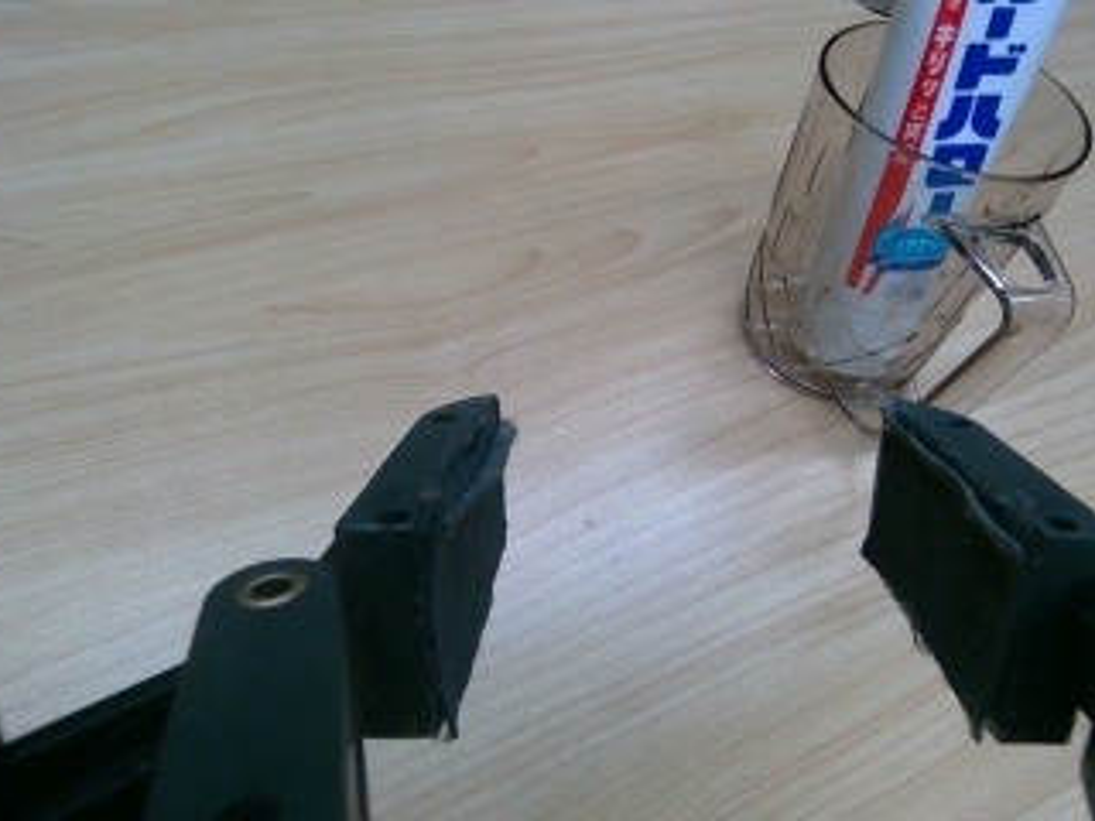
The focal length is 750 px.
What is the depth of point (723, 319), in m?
0.283
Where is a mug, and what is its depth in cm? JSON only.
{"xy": [843, 350], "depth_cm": 24.4}
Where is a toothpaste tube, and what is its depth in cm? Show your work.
Pixel: (963, 46)
Edges: (851, 146), (971, 196)
Span in the image = √((971 − 851)² + (196 − 146)²) = 130 px
True span ≈ 3.2 cm
Depth = focal length × true span ÷ span in the image = 750 × 3.2 ÷ 130 = 18.5 cm
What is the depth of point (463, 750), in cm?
18.4
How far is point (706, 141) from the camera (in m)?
0.349
